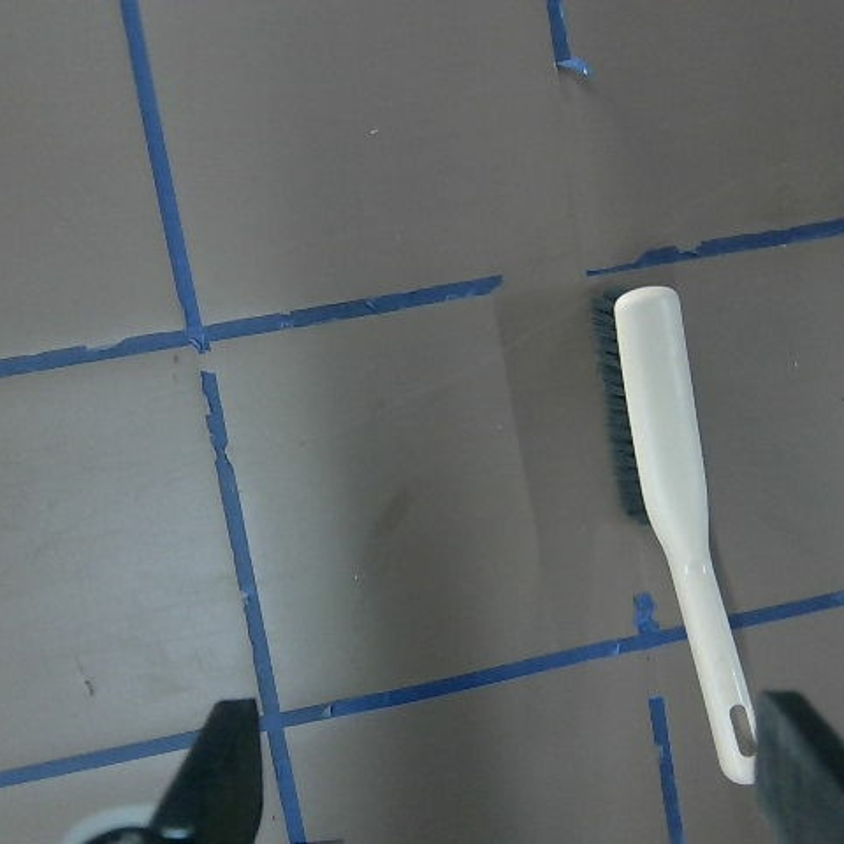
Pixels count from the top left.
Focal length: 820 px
1. Is the gripper more to the left than the brush @ (639,326) is? Write 1 for yes and 0 for no.
1
2. How far do you have to raise or lower the gripper, in its own frame, to point straight at the brush @ (639,326) in metres? A rough figure will do. Leave out the unit. Count up as positive.
0.08
3. Moving forward 0.14m along where it's aimed, does the hand stay short of the brush @ (639,326)? Write 1 for yes and 0 for no.
1
